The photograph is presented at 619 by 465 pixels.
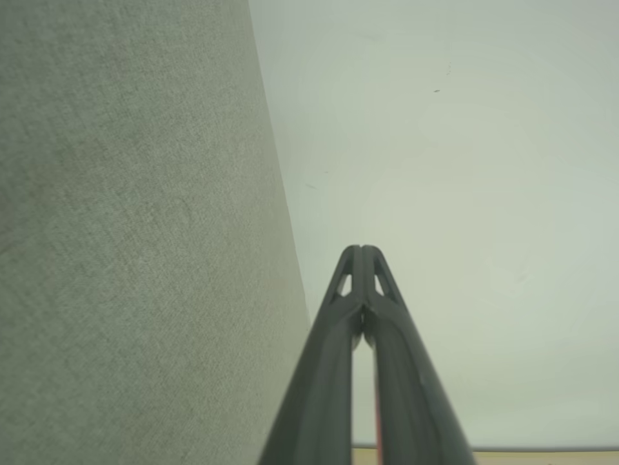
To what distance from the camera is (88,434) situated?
0.501ft

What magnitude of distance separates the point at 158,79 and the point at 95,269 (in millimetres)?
116

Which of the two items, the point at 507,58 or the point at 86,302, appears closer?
the point at 86,302

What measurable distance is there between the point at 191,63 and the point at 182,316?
6.90 inches

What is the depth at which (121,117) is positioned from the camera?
172 millimetres

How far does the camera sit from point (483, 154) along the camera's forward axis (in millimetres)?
493

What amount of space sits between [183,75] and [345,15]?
1.278 ft

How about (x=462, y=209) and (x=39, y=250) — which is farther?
(x=462, y=209)

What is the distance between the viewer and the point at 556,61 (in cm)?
41.7

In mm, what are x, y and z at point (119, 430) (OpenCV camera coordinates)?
(-101, 106, 170)

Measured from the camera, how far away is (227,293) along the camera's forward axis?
276 mm

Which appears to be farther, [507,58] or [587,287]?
[587,287]

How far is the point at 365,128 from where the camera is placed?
20.82 inches

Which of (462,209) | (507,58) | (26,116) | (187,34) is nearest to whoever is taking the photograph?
(26,116)

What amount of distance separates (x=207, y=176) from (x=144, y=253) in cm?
8.3

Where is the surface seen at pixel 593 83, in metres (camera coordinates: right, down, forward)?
(0.428, -0.228, 0.414)

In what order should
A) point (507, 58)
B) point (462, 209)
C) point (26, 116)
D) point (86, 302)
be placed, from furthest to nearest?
point (462, 209), point (507, 58), point (86, 302), point (26, 116)

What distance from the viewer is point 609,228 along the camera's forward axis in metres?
0.494

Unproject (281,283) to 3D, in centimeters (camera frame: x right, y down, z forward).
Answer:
(-3.7, 7.0, 43.2)

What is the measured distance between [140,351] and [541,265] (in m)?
0.666

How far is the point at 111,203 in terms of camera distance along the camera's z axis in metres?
0.166

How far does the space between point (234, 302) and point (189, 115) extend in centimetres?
15.6

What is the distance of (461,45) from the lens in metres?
0.451
